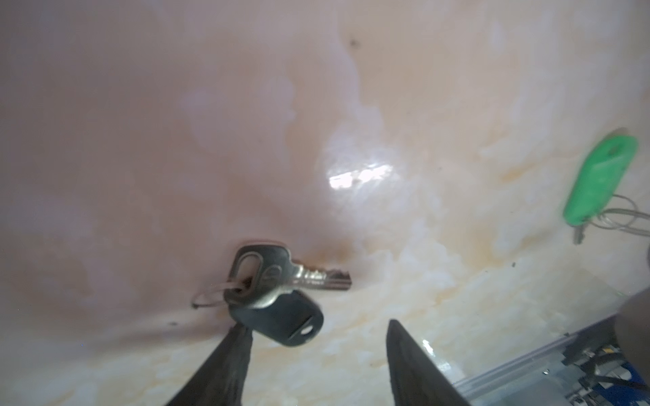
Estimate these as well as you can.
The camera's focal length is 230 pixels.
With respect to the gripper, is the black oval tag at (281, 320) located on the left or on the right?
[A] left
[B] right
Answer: [A] left
